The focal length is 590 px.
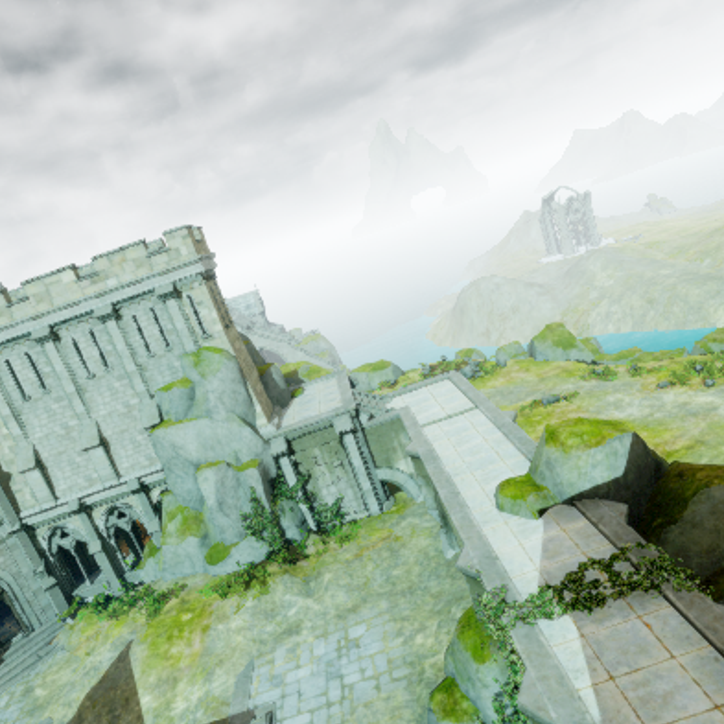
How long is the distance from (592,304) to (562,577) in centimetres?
6555

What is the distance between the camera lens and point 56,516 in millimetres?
29870

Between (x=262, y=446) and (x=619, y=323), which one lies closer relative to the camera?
(x=262, y=446)

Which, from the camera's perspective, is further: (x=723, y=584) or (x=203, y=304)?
(x=203, y=304)

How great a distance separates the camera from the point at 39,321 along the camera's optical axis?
2825 centimetres

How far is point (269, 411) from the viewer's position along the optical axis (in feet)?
104

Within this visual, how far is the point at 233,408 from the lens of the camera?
95.1 ft

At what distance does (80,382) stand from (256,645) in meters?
15.4

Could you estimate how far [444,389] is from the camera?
3239cm

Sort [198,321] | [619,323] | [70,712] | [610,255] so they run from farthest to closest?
[610,255], [619,323], [198,321], [70,712]

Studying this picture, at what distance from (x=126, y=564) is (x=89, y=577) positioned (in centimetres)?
416

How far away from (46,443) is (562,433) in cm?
2491

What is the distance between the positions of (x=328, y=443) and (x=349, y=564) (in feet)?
20.6

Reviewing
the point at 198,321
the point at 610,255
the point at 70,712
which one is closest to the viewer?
the point at 70,712

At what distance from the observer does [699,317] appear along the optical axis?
63.6m

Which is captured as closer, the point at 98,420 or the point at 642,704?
the point at 642,704

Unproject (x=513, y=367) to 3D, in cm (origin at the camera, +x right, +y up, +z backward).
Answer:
(1179, -55, -4628)

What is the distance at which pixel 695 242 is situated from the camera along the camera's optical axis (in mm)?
76887

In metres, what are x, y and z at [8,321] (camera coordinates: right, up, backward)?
(-16.97, 1.87, -28.16)

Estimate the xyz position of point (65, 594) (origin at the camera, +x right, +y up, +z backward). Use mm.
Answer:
(-15985, -12560, -31056)

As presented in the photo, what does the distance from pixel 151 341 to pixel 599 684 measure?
2434cm

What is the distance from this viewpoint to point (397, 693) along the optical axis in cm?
1921

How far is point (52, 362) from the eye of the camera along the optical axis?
28644mm
